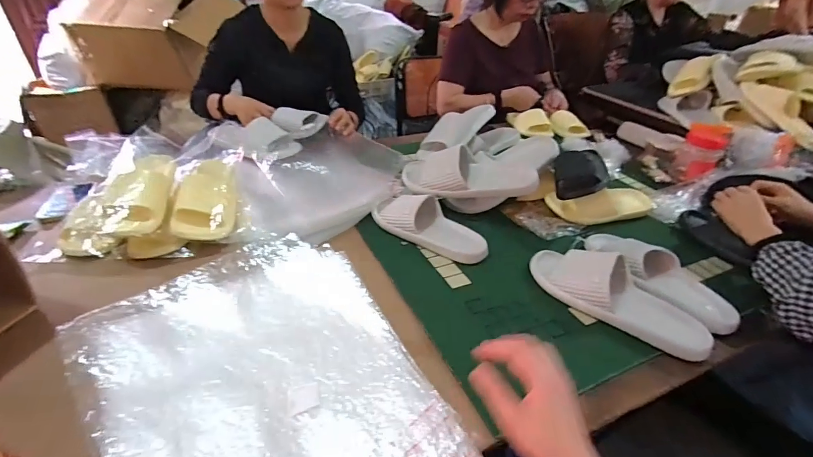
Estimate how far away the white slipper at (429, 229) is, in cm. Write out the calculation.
Edges: (378, 205), (488, 252)
Real size across the view: about 24.4 cm
Apparent size = sqrt((488 - 378)^2 + (252 - 205)^2) = 120 px
Focal length: about 400 px
Distance from the camera = focal length * real size / apparent size = 400 * 24.4 / 120 = 81.3 cm
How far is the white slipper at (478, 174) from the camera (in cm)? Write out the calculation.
Edges: (402, 171), (538, 172)
Real size across the view: about 30.0 cm
Apparent size = sqrt((538 - 402)^2 + (172 - 171)^2) = 136 px
Distance from the camera = focal length * real size / apparent size = 400 * 30.0 / 136 = 88.2 cm
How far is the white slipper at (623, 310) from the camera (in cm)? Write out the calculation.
Edges: (533, 255), (714, 340)
Real size across the view: about 32.7 cm
Apparent size = sqrt((714 - 533)^2 + (340 - 255)^2) = 200 px
Distance from the camera = focal length * real size / apparent size = 400 * 32.7 / 200 = 65.4 cm
